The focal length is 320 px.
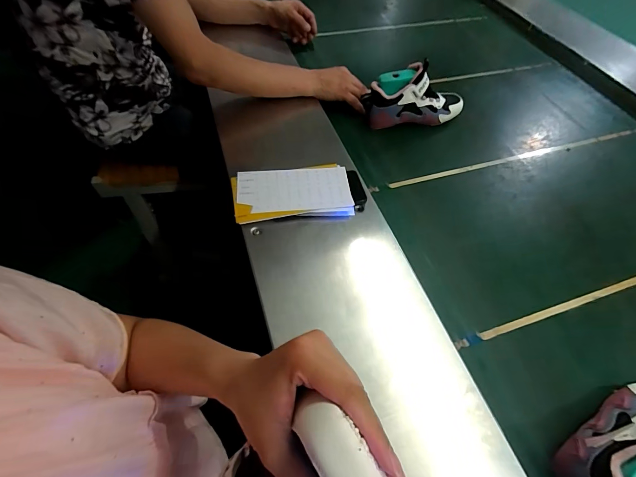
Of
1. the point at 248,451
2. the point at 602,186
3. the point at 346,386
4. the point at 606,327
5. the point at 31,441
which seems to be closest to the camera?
the point at 346,386

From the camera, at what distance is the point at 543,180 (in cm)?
66.4

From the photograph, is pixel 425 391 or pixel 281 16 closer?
pixel 425 391

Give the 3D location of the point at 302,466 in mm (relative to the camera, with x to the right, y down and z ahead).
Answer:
(-9, 136, 192)

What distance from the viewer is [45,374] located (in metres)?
0.24

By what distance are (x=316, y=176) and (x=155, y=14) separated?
41.1cm

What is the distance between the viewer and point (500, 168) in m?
0.68

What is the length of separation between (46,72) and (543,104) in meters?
1.14

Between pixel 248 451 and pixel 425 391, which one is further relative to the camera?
pixel 425 391

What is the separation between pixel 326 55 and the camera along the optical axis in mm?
1060

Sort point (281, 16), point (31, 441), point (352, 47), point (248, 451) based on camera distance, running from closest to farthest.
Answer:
point (31, 441) → point (248, 451) → point (281, 16) → point (352, 47)

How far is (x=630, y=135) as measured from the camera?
0.75 meters

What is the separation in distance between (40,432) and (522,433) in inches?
19.46

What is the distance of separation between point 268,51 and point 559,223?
84.5 centimetres

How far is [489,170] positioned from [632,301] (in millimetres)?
323

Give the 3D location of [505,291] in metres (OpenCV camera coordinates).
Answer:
(0.300, 0.085, 0.516)

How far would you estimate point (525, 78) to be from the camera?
0.89 metres

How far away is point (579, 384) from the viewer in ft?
1.45

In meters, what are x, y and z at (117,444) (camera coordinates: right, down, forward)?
(-0.169, 0.174, 0.272)

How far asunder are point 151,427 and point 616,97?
3.916 ft

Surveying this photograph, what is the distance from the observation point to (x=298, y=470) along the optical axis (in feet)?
0.63

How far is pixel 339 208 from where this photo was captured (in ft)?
1.79

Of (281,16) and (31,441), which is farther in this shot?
(281,16)
